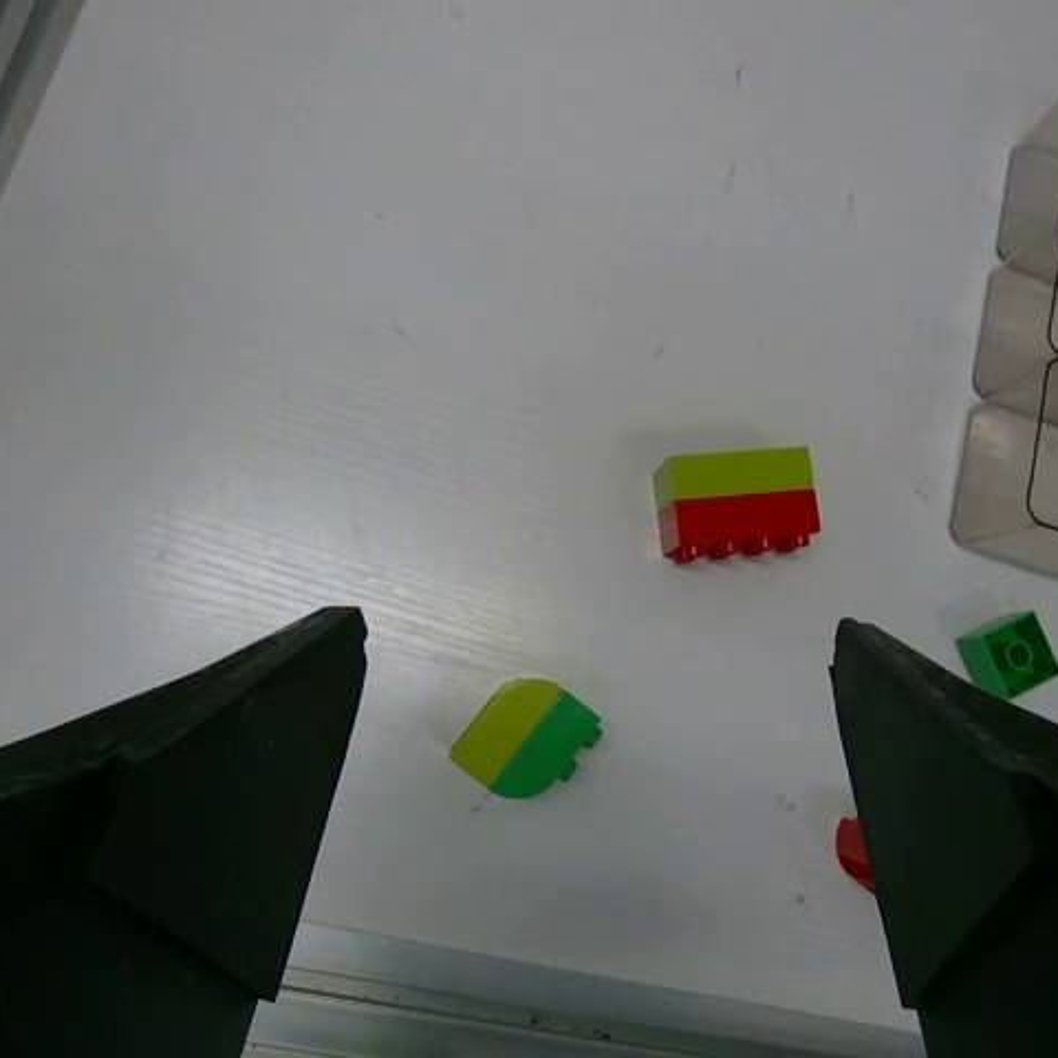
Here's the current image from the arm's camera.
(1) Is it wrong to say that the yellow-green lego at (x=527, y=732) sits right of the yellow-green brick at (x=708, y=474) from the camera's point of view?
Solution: Yes
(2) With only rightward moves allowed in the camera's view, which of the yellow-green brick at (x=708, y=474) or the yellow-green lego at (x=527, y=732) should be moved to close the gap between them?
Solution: The yellow-green lego
